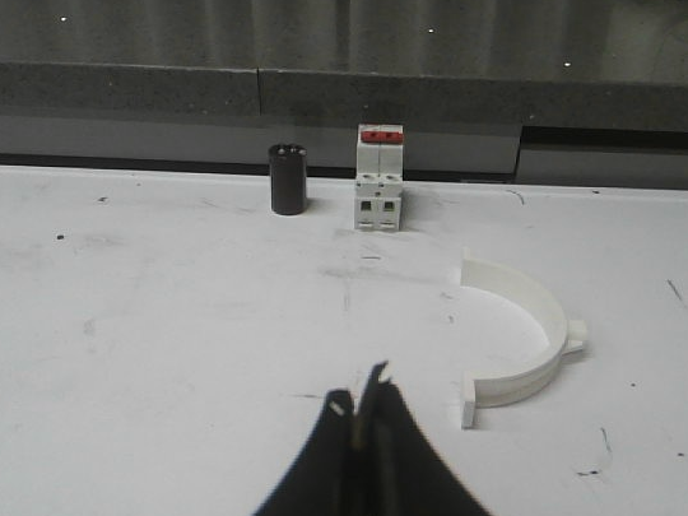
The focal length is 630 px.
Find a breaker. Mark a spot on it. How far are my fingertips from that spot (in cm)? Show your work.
Where the fingertips would meet: at (370, 436), depth ~ 11.7 cm
Breaker: at (379, 148), depth ~ 47.3 cm
Forward = object depth - fingertip depth = 47.3 - 11.7 = 35.6 cm
Right of the fingertips ~ 1.6 cm
Down from the fingertips ~ -11.9 cm
Distance = sqrt(forward**2 + right**2 + down**2) = sqrt(35.6**2 + 1.6**2 + (-11.9)**2) = 37.6 cm
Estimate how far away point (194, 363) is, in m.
0.362
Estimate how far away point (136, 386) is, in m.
0.346
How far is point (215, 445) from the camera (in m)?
0.314
